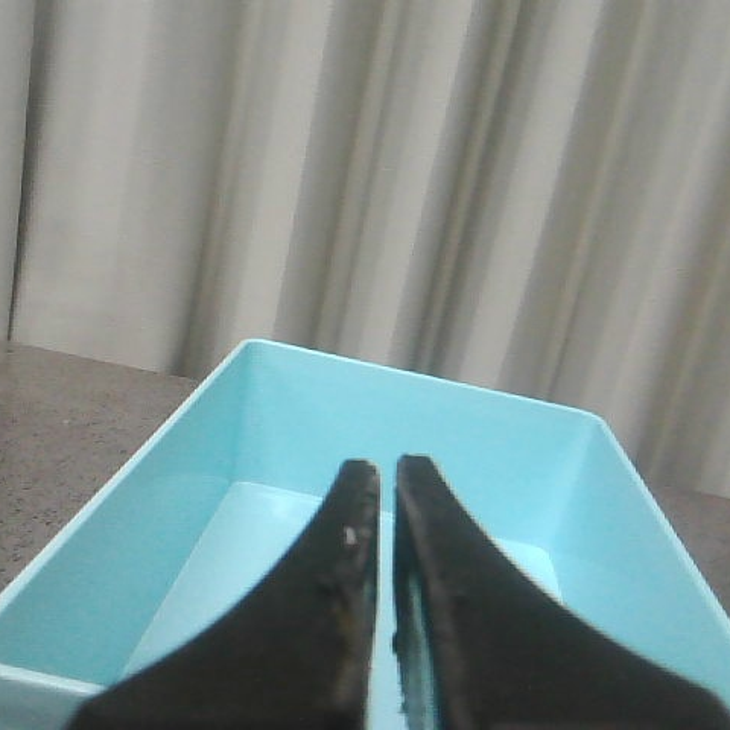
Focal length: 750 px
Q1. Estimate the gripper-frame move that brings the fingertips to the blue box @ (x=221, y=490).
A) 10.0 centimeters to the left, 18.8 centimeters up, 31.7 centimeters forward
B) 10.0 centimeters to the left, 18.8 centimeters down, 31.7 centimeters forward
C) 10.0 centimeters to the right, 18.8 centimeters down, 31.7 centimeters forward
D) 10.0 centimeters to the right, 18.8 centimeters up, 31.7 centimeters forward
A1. B

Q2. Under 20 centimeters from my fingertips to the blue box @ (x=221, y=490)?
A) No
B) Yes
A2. A

